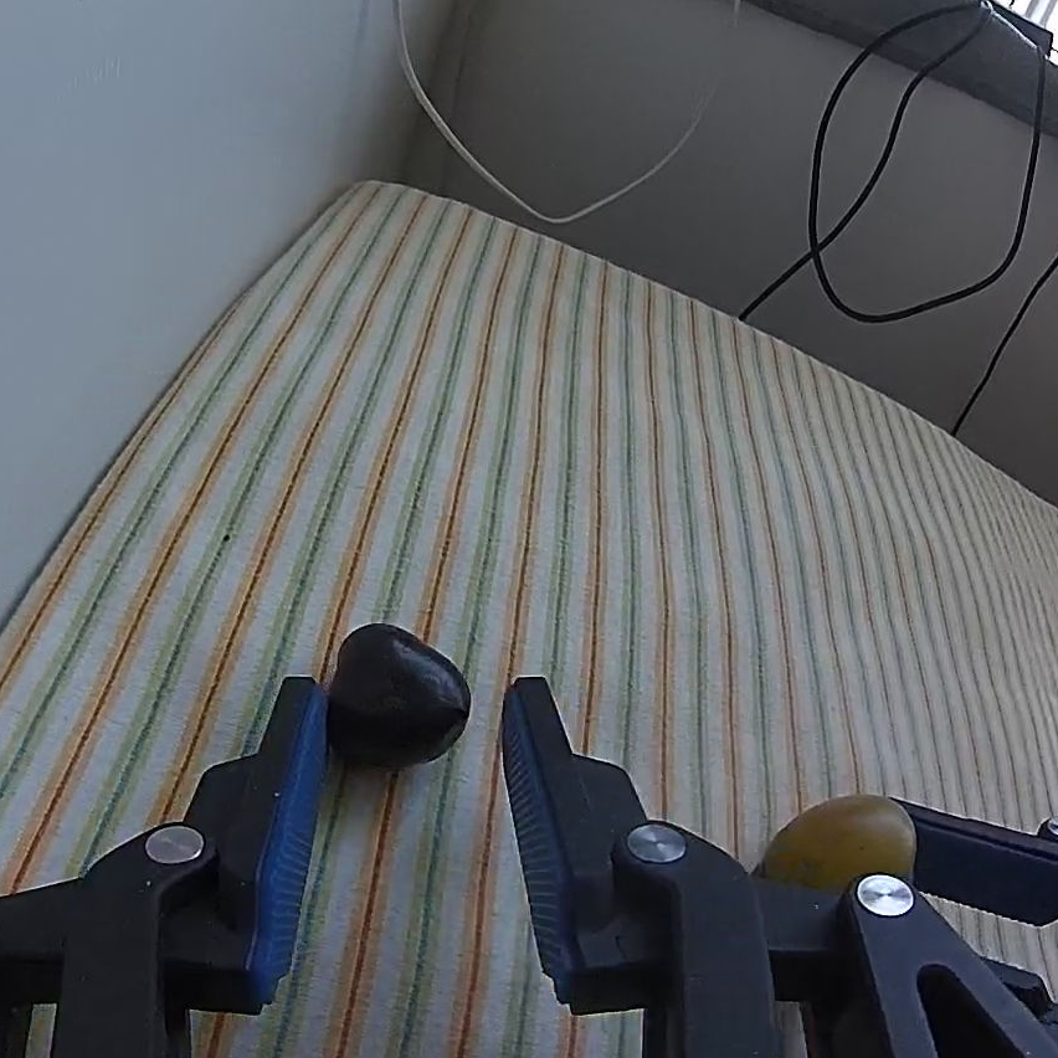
In a list sorted by decreasing x-coordinate, would an object exactly at the image centre come after or before the yellow-green fruit @ (827, 848)?
Answer: after
In the camera's image, would moving the yellow-green fruit @ (827, 848) straight to the right head it toward the dark fruit @ (400, 702)?
Answer: no
If the picture stays fixed, which way must the frame move to put the striped cloth @ (773, 596) in the centre, left or right?
Answer: right
